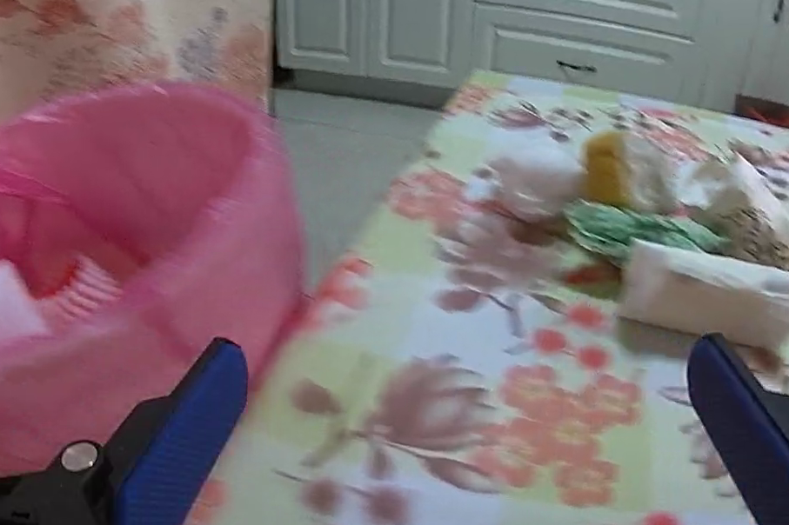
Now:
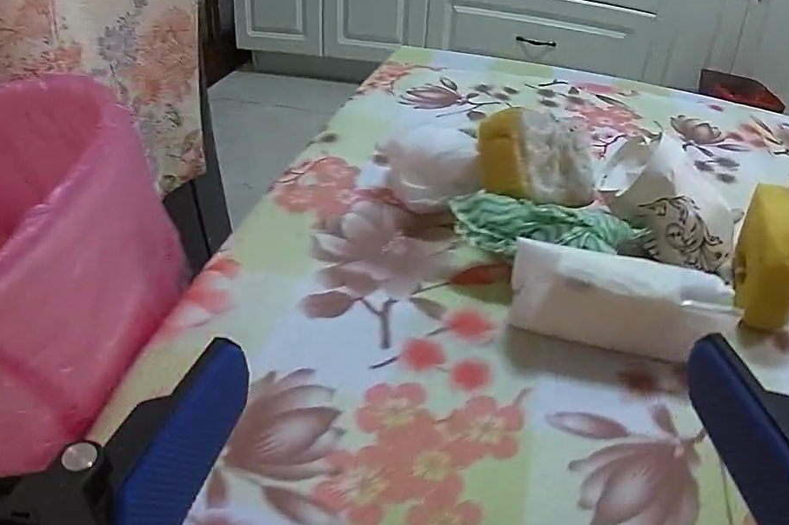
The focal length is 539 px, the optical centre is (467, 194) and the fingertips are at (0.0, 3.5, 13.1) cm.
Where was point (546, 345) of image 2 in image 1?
[652, 332]
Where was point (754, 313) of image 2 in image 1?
out of view
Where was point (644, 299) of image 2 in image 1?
[736, 291]
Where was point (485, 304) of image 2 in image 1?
[595, 299]
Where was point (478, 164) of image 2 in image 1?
[585, 179]
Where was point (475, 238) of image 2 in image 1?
[588, 242]
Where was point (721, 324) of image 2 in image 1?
out of view
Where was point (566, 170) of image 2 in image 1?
[657, 186]
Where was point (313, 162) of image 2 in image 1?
[422, 175]
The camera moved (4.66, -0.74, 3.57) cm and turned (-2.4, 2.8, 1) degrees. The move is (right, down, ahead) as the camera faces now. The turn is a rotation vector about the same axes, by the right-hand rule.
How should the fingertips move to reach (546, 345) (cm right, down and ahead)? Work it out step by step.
Same point in image 1: (652, 332)
Lens distortion: too large to triangulate
Depth ~ 22.4 cm
Right of the camera ~ 3.4 cm
Down from the camera ~ 6.5 cm
Offset = (right, down, depth) - fingertips = (3.4, 6.5, 22.4) - (0.0, 3.5, 13.1) = (3.4, 3.0, 9.3) cm
Between the fingers? no
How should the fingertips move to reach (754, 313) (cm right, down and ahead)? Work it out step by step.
Same point in image 1: out of view, so can't triangulate
Depth ~ 22.6 cm
Right of the camera ~ 13.7 cm
Down from the camera ~ 5.7 cm
Offset = (right, down, depth) - fingertips = (13.7, 5.7, 22.6) - (0.0, 3.5, 13.1) = (13.7, 2.2, 9.5) cm
Between the fingers? no
